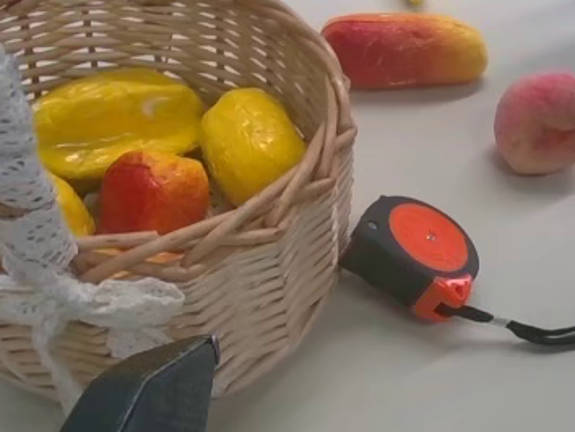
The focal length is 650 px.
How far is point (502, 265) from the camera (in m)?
0.346
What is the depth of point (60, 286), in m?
0.192
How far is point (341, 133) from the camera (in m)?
0.254
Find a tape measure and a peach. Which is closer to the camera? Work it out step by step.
Tape measure: pixel (408, 249), depth ~ 29.7 cm
Peach: pixel (543, 119), depth ~ 35.0 cm
Compare the depths: 29.7 < 35.0
Answer: tape measure
